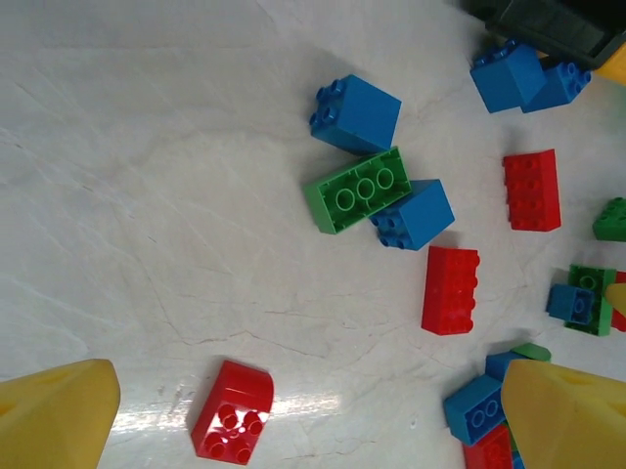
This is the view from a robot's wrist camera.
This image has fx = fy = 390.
Input: If the camera photo were rotated 180 degrees, which side of the green brick at (357, 191) would the red lego at (227, 430) appear on: left or right?
Output: Right.
Input: After trading the spots of the blue brick at (409, 224) and the red lego at (227, 430), which way would the red lego at (227, 430) have moved in the picture, right or left?
Output: Right.
Input: If y coordinates were measured upward from the bottom edge of the photo, which of the red lego at (227, 430) or the blue brick at (409, 224) would have the larger y?
Output: The blue brick.
